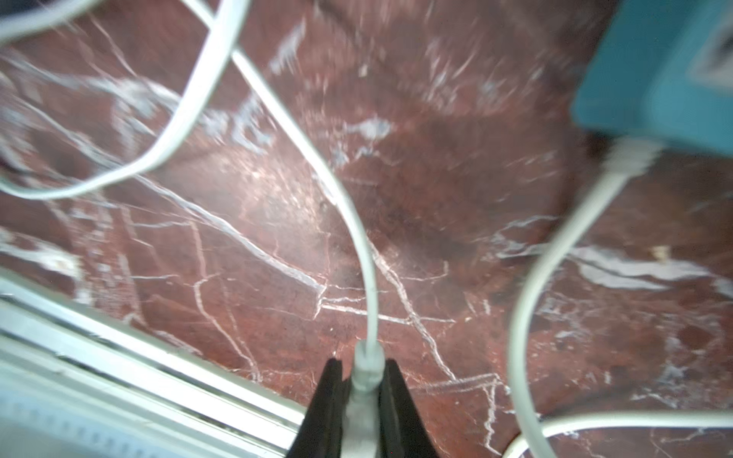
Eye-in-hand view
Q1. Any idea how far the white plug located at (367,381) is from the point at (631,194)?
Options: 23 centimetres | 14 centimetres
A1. 14 centimetres

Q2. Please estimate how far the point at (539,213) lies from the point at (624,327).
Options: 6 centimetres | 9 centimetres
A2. 9 centimetres

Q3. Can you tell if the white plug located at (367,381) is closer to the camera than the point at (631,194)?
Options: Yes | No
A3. Yes

